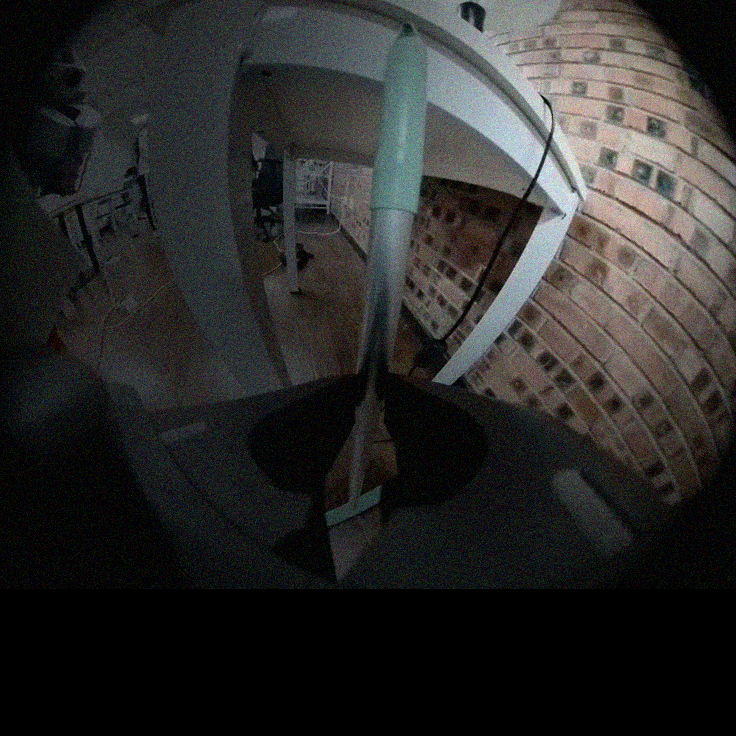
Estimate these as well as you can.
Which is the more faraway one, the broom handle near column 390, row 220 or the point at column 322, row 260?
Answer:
the point at column 322, row 260
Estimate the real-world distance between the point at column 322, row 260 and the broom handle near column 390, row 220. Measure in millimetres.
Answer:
1298 millimetres
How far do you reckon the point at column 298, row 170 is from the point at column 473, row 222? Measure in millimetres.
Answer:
2612 millimetres
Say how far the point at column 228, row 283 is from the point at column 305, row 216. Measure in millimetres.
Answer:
2505 millimetres
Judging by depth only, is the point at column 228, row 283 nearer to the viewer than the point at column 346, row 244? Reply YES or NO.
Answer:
YES
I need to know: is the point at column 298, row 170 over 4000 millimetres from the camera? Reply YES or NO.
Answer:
NO
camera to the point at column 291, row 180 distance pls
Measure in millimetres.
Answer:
623 millimetres
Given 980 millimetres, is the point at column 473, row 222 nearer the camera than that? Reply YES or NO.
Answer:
YES
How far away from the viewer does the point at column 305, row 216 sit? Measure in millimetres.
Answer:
2244 millimetres
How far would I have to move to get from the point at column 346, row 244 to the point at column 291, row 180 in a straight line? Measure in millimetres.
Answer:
1032 millimetres
